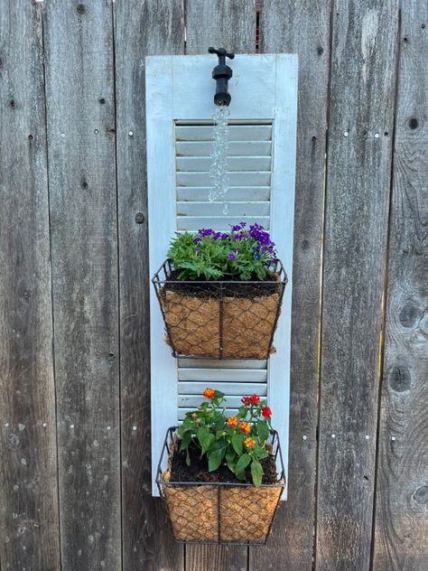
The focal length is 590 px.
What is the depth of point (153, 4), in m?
1.232
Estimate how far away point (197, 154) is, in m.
1.231
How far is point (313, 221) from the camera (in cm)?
126.0
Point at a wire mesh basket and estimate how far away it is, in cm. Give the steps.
Position in the image: (220, 314)
Edges: (161, 309), (276, 318)
Size in pixels = √((276 − 161)² + (318 − 309)²) = 115 px
Real size ≈ 21.9 cm
Depth = focal length × real size / size in pixels = 590 × 21.9 / 115 = 112.4 cm
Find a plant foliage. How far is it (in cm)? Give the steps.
Position in the image: (224, 254)
Edges: (168, 256), (275, 252)
Size in pixels = √((275 − 168)² + (256 − 252)²) = 107 px
Real size ≈ 20.5 cm
Depth = focal length × real size / size in pixels = 590 × 20.5 / 107 = 113.0 cm
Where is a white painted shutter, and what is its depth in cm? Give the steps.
Position in the image: (244, 202)
Edges: (157, 491), (215, 61)
Size in pixels = √((215 − 157)² + (491 − 61)²) = 434 px
Real size ≈ 90.5 cm
Depth = focal length × real size / size in pixels = 590 × 90.5 / 434 = 123.0 cm
